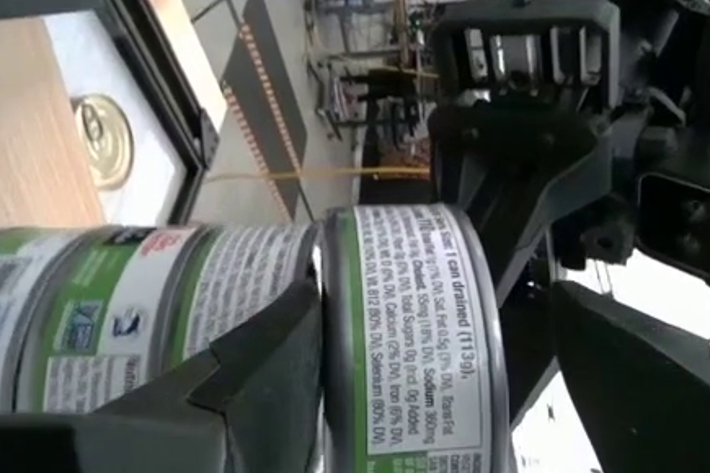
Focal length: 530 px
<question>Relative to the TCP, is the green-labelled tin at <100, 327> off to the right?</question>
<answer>no</answer>
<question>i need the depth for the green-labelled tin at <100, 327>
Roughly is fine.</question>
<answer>13 cm</answer>
